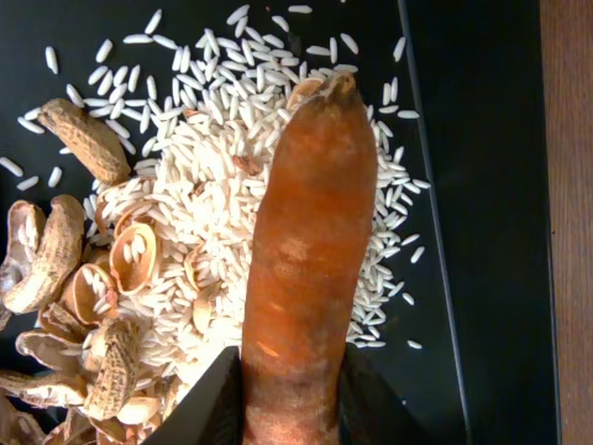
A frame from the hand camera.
Judging by depth only, is the surface at x=357, y=139 nearer to the viewer than the surface at x=541, y=355? Write 1 for yes and 0 for no.
=> 1
What's the camera depth reading for the surface at x=122, y=178?
=> 4.4 inches
Can you tell how far the surface at x=56, y=213 is from the camera?
=> 4.4 inches
Please compare the surface at x=429, y=208 and the surface at x=190, y=174 and say which is nearer to the camera.
=> the surface at x=190, y=174
Would you say the surface at x=442, y=173 sits under 7 inches away from the camera? Write 1 for yes and 0 for no.
=> 1
Taking depth into account, what's the distance between the surface at x=357, y=139 and the surface at x=190, y=174?
=> 2.2 inches
